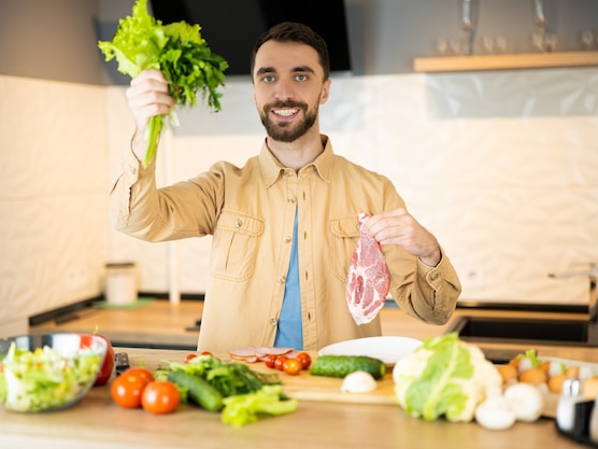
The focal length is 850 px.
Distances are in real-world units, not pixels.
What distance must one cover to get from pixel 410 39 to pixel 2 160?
1865 mm

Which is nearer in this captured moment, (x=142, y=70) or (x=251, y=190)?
(x=142, y=70)

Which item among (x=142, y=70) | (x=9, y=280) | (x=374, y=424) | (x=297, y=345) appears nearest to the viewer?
(x=374, y=424)

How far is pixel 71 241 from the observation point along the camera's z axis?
4.02 metres

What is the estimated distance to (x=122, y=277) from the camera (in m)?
4.17

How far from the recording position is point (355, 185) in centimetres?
278

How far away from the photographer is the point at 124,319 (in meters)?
3.88

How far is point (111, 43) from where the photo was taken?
2.00m

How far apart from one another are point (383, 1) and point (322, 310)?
1816mm

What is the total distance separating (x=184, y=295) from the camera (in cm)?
428

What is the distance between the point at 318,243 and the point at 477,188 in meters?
1.43

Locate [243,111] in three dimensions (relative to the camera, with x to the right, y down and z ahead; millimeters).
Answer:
(-268, -547, 4107)

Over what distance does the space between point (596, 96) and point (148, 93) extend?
238 centimetres

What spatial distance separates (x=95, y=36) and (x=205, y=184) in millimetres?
1801

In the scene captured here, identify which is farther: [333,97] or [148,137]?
[333,97]

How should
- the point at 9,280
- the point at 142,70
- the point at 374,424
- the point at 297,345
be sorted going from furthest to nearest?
the point at 9,280 → the point at 297,345 → the point at 142,70 → the point at 374,424

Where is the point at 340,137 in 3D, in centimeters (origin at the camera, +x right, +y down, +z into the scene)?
(19, -41, 399)

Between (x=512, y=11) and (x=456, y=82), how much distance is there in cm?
39

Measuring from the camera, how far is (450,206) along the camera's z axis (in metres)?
3.90

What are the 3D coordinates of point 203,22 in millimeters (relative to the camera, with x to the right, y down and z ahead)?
(-419, -889, 3727)

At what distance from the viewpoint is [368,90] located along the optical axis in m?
3.94

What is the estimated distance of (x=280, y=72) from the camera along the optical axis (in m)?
2.72

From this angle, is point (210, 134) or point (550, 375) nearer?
point (550, 375)
